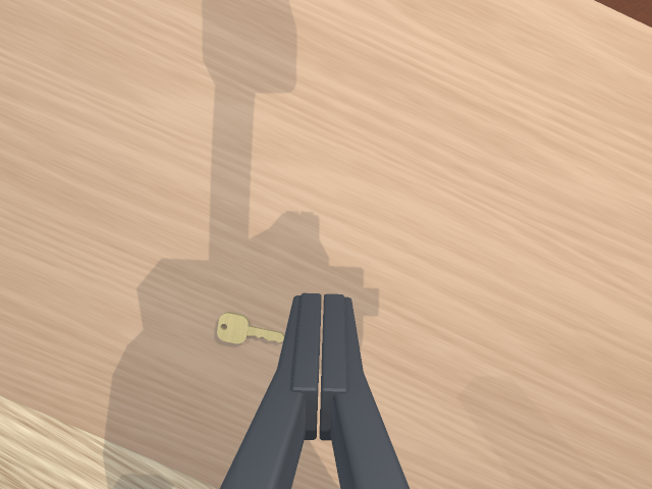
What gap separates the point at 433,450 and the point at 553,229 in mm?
156

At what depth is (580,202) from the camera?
0.724 ft

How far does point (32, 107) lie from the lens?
0.224 m

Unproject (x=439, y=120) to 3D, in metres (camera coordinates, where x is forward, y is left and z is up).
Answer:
(0.217, -0.064, 0.070)

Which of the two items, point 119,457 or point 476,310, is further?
point 119,457

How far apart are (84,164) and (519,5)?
0.260 meters

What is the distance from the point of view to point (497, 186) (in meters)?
0.221

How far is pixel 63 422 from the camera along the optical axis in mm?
255

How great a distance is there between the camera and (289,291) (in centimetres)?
23.5

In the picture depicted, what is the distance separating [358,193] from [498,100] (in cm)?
9.2

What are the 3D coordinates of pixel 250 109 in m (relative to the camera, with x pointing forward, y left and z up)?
(0.220, 0.043, 0.077)

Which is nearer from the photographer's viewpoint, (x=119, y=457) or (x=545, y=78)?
(x=545, y=78)

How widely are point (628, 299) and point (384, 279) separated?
0.143 metres

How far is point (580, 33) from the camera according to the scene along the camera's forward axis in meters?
0.208

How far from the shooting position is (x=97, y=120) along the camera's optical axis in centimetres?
22.4

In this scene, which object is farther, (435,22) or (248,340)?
(248,340)

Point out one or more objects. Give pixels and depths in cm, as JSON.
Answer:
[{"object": "key", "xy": [242, 329], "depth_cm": 23.6}]

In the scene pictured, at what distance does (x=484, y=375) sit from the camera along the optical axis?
0.238 metres
